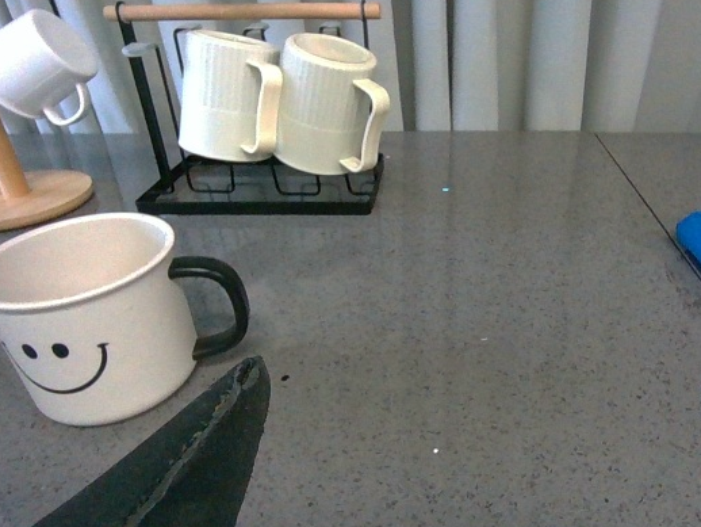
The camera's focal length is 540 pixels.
> Looking at the image, how far left or right of the fingertips is the small white cup at (232, 76)? Round it.
Left 0.17 m
> depth of the small white cup at (232, 76)
Round it.
0.43 m
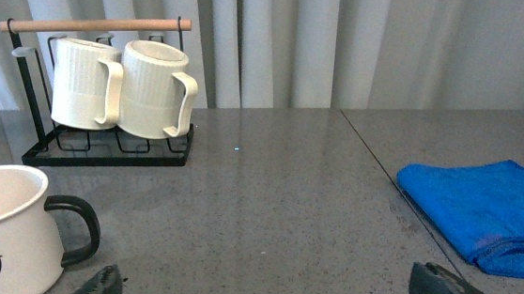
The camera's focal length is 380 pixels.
> Looking at the image, how far left or right of the fingertips is the small white cup at (88, 70)? Round it.
Left 0.17 m
> depth of the blue cloth at (474, 203)
Round it.
0.39 m
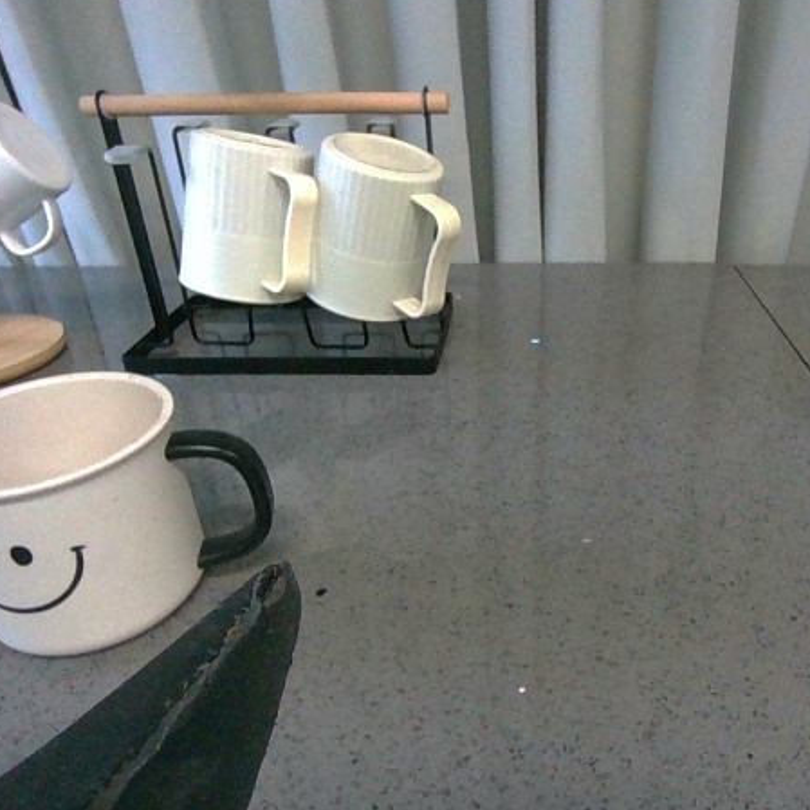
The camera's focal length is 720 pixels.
> Looking at the image, how far left or right of the fingertips is the small white cup at (249, 201)? Round it.
Left 0.17 m
> depth of the small white cup at (249, 201)
Round it.
0.44 m
